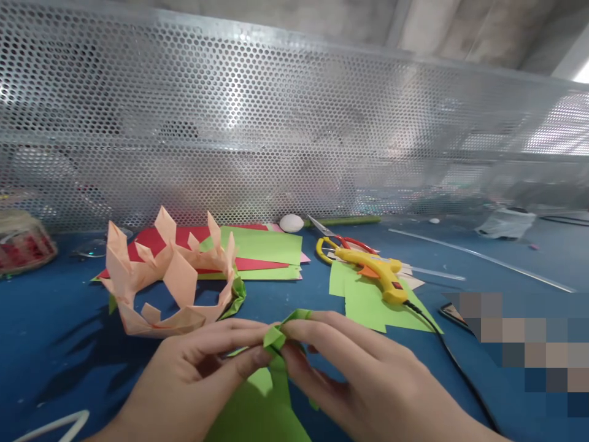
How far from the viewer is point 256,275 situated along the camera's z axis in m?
0.30

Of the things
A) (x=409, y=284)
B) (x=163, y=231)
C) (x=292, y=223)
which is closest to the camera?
(x=163, y=231)

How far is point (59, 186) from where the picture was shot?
394mm

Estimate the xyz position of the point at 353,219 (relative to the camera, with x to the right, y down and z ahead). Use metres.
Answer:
(0.162, -0.007, 0.603)

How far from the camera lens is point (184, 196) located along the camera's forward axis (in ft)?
1.66

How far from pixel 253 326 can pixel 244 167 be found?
19.15 inches

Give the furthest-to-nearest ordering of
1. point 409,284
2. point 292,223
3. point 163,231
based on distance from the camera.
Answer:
point 292,223 → point 409,284 → point 163,231

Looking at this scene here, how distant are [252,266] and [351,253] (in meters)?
0.18

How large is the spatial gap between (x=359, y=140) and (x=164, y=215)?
1.841 ft

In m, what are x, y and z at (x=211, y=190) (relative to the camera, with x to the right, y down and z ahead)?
(-0.236, -0.114, 0.519)

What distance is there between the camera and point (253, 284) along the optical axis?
0.29 meters

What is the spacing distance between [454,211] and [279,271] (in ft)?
2.70

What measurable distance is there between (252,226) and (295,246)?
0.485 ft

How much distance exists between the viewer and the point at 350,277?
33.9 cm

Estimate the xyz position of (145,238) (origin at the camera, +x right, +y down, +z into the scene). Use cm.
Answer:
(-32.9, 5.3, 37.9)

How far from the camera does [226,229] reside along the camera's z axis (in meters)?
0.47

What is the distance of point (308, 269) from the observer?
352 millimetres

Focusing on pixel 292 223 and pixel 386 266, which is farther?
pixel 292 223

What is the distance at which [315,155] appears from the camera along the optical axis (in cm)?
56.2

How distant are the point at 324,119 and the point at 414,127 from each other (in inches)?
9.55

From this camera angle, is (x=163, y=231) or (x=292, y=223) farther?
(x=292, y=223)

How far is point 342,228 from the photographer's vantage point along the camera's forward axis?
1.869 feet
